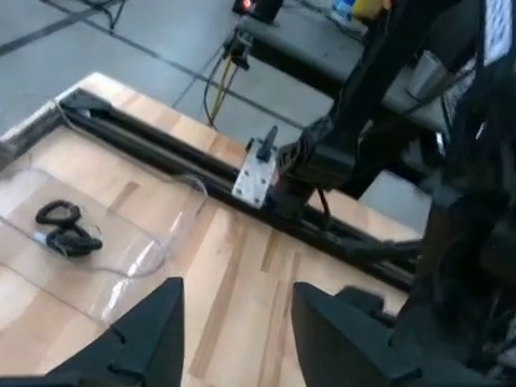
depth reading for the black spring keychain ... 17.6 inches
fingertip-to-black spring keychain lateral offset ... left: 6.4 inches
